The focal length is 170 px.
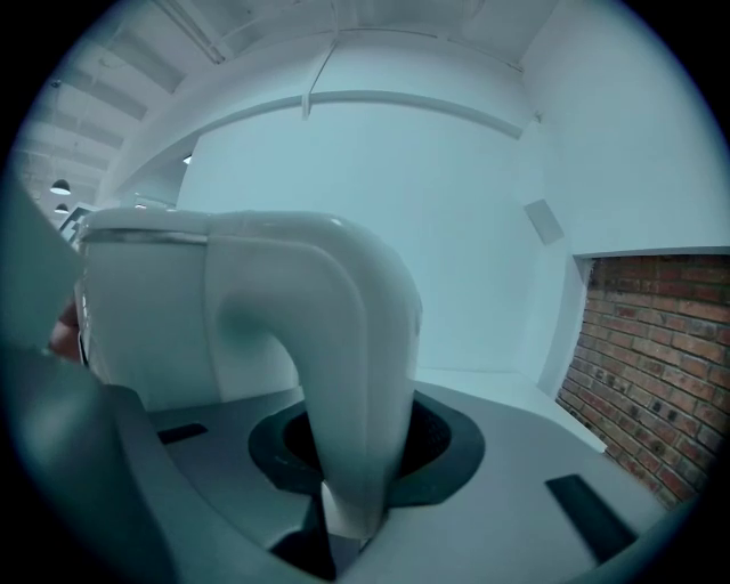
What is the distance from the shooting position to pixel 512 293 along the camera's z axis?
0.690 metres

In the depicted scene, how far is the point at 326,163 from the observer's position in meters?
0.691

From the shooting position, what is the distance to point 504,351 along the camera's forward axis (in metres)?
0.716

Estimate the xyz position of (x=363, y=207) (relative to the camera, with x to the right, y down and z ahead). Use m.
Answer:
(-0.025, -0.375, 0.704)

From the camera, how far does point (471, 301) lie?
27.96 inches

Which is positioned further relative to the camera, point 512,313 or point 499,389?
point 512,313

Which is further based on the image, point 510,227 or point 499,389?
point 510,227

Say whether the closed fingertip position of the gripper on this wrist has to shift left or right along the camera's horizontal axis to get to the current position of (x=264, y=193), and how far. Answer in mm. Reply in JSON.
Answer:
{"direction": "left", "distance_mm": 523}

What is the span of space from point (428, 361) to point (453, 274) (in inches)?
16.18

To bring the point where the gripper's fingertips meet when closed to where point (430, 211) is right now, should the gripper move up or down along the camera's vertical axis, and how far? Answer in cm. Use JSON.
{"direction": "up", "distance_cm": 40.9}

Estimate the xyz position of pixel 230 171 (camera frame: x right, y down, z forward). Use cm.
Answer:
(-80.4, -70.9, 71.8)

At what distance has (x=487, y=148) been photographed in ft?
2.062

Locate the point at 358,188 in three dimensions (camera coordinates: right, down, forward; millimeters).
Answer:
(-46, -464, 697)

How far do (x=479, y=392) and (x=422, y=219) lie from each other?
768mm

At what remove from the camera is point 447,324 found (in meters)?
0.728

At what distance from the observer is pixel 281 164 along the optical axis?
70.2 cm

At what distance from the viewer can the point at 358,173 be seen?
689 millimetres

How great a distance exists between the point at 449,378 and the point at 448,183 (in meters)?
0.879

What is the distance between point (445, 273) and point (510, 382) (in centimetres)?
62.3

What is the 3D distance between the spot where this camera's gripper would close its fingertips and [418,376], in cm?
68.3

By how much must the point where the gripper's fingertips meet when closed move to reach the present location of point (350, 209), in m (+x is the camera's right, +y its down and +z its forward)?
(-0.073, -0.420, 0.602)

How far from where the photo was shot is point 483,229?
0.677m

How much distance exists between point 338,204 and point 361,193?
0.113 meters

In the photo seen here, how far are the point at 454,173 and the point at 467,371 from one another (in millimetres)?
943
